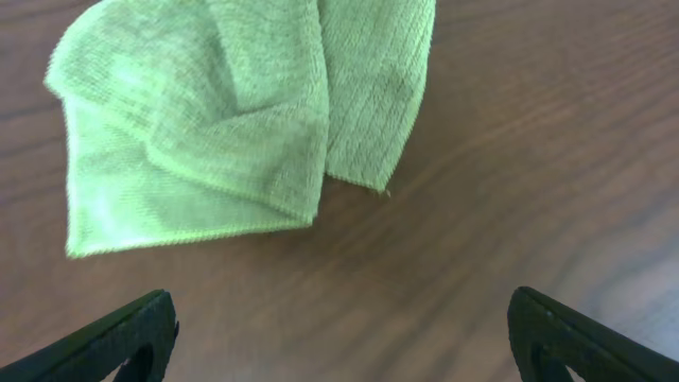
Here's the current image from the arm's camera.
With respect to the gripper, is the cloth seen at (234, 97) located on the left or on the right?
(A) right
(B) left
B
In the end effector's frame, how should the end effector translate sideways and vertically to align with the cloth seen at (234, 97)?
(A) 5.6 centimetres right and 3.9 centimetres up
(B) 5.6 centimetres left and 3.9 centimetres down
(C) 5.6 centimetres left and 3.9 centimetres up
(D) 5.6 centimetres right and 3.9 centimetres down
C
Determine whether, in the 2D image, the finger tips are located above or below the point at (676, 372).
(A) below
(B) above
B
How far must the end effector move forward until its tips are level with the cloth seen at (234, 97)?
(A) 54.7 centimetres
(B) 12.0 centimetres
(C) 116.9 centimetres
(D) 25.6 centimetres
B
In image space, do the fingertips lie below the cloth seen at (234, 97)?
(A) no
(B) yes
B
